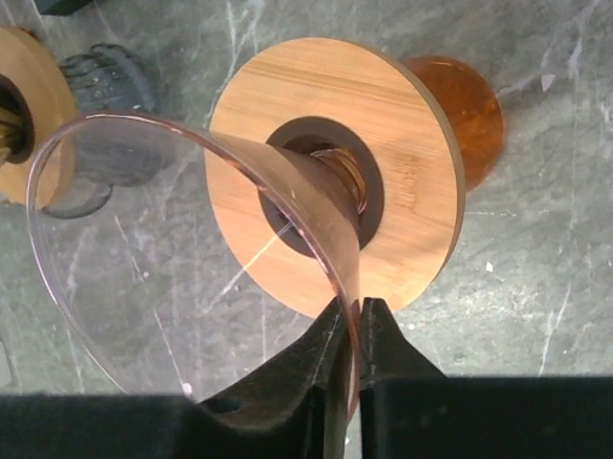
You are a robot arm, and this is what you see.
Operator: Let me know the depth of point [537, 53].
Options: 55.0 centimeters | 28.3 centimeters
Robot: 28.3 centimeters
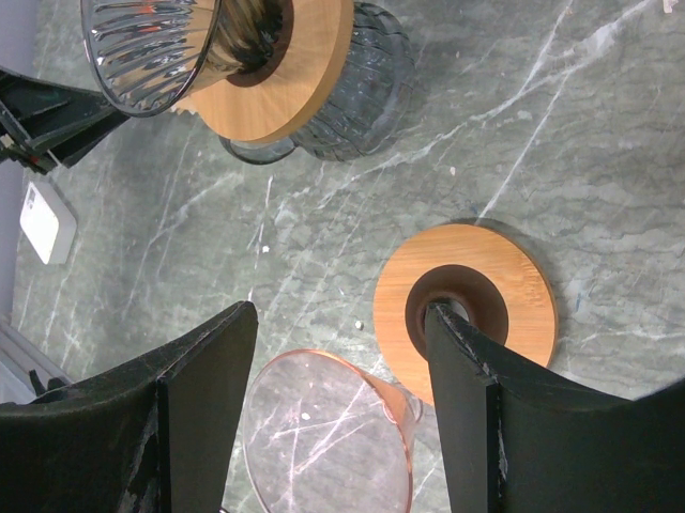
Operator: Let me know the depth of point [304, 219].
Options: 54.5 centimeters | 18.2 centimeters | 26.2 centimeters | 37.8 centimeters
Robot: 37.8 centimeters
